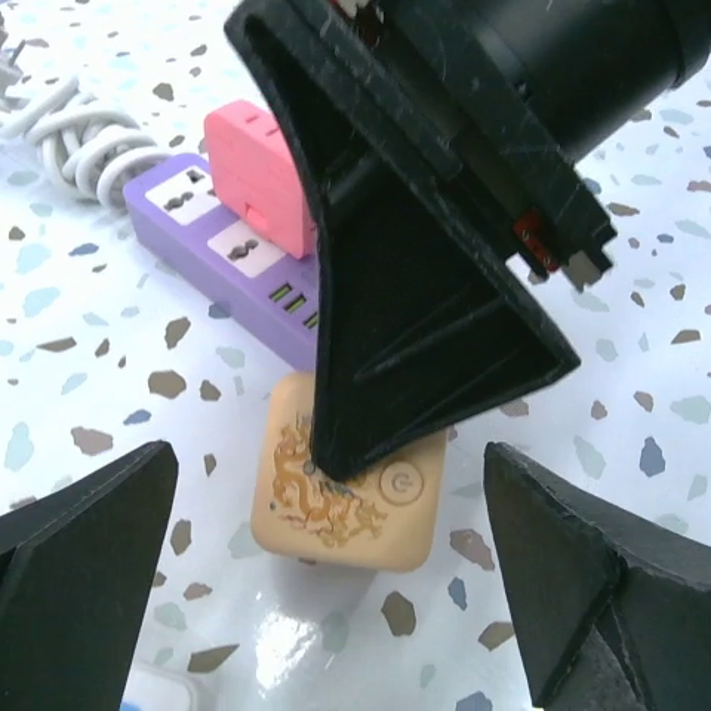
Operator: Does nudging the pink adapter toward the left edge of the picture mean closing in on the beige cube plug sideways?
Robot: no
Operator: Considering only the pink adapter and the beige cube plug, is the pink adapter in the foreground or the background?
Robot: the background
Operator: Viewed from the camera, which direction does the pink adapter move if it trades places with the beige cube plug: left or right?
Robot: right
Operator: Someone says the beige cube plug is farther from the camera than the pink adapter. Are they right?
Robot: no
